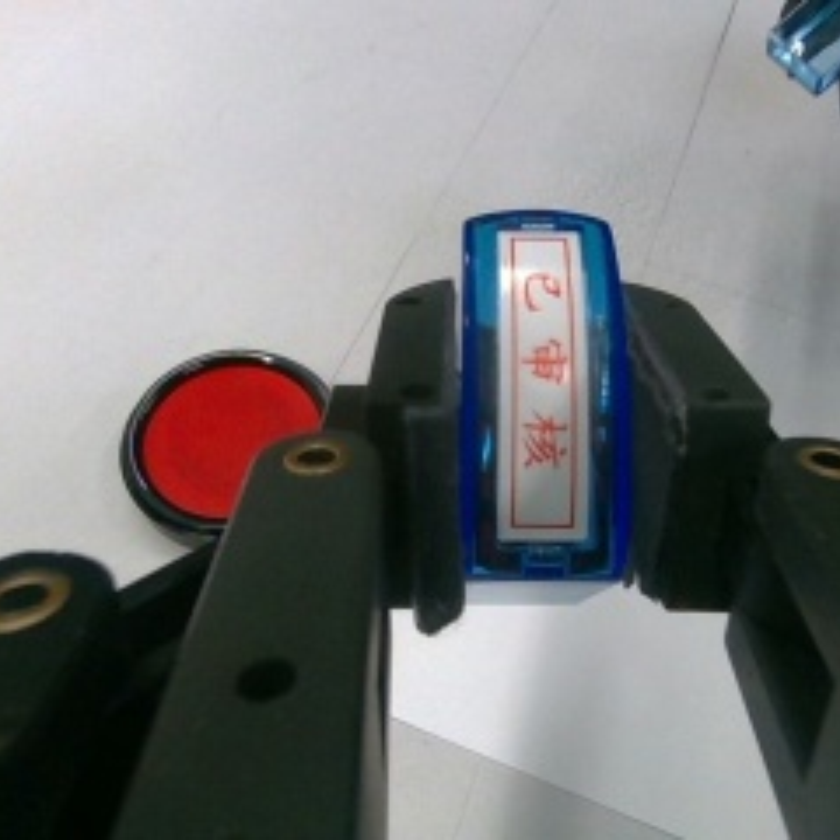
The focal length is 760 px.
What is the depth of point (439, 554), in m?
0.093
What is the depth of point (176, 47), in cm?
36.1
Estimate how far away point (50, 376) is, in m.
0.260
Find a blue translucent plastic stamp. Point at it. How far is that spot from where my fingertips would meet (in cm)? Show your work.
Where the fingertips would meet: at (512, 387), depth ≈ 10.8 cm
Blue translucent plastic stamp: at (544, 428), depth ≈ 10.0 cm
Forward = object depth - fingertip depth = 10.0 - 10.8 = -0.8 cm
Right of the fingertips ≈ 0.4 cm
Down from the fingertips ≈ 0.6 cm
Straight-line distance = √(forward² + right² + down²) = √((-0.8)² + 0.4² + 0.6²) = 1.1 cm
